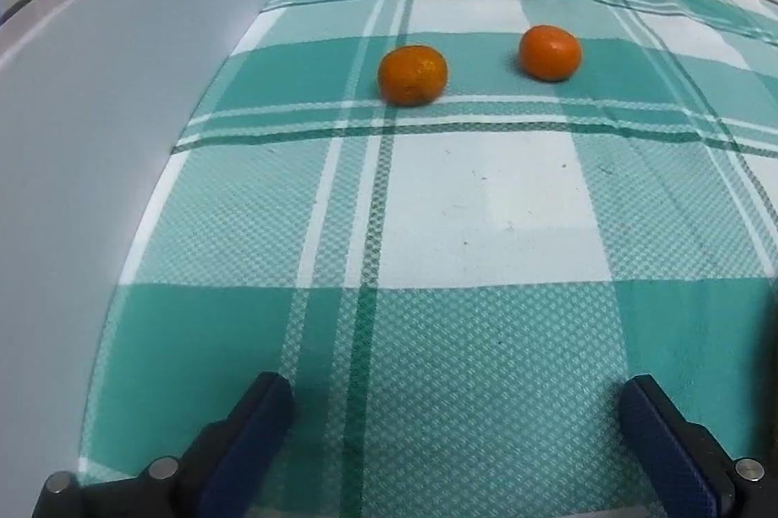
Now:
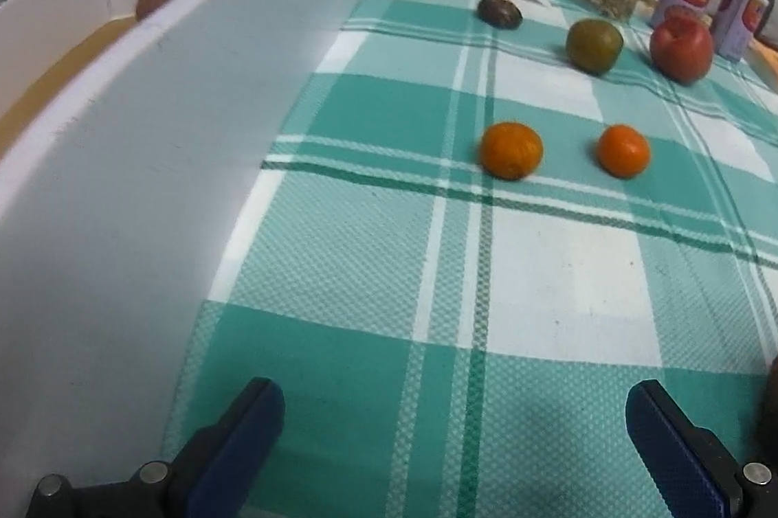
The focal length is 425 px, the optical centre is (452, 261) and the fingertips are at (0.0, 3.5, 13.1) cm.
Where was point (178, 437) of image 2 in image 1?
[94, 424]
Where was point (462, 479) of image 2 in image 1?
[346, 439]
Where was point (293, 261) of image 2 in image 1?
[189, 231]
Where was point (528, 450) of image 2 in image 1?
[427, 399]
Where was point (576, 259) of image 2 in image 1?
[492, 171]
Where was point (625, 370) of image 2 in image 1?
[559, 289]
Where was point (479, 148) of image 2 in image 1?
[378, 80]
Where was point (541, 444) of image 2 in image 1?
[443, 391]
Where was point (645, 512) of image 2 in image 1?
[597, 474]
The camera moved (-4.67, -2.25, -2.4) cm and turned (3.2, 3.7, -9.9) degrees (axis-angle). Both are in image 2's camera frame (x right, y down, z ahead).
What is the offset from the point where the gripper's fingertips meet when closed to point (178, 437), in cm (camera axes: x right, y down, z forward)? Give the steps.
Match in image 1: (94, 424)
Lens distortion: too large to triangulate
Estimated depth ≈ 11.3 cm
Right of the camera ≈ -9.3 cm
Down from the camera ≈ 6.0 cm
Offset = (right, down, depth) - fingertips = (-9.3, 6.0, 11.3) - (0.0, 3.5, 13.1) = (-9.3, 2.5, -1.8) cm
Is that point where the fingertips would close? no
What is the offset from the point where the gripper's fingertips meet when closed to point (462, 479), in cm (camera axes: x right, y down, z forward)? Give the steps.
Match in image 1: (346, 439)
Lens distortion: significant, but it mostly cancels in the depth
Corrected for the turn = (346, 439) rotated by (-3.2, -3.7, 9.9) degrees = (281, 447)
Disparity in x = 281 - 462 = -181 px
Pixels from centre = 281 - 452 = -171 px
Depth = (focal length * move right - pixels from centre * move ahead) / disparity = (425 * (-4.67) - (-171) * (-2.4)) / (-181) = (-1984.75 - 410.4) / (-181) = -2395.15 / (-181) = 13.2 cm
Right of the camera ≈ 0.3 cm
Down from the camera ≈ 7.4 cm
Offset = (right, down, depth) - fingertips = (0.3, 7.4, 13.2) - (0.0, 3.5, 13.1) = (0.3, 3.9, 0.1) cm
Is that point where the fingertips would close? no
